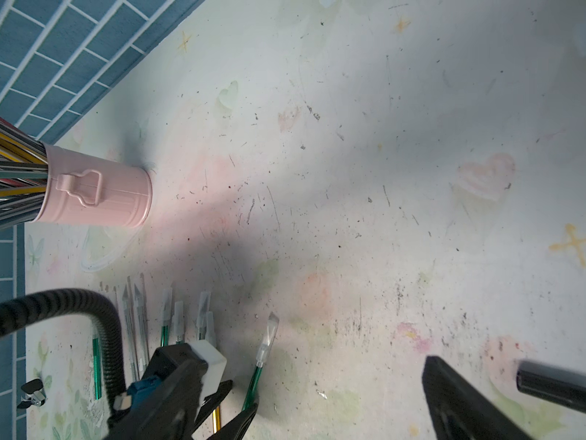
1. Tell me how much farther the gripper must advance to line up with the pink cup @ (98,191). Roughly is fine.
Approx. 24 cm
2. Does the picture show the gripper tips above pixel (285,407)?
Yep
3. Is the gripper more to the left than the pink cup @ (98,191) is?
Nope
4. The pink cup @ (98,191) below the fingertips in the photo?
Nope
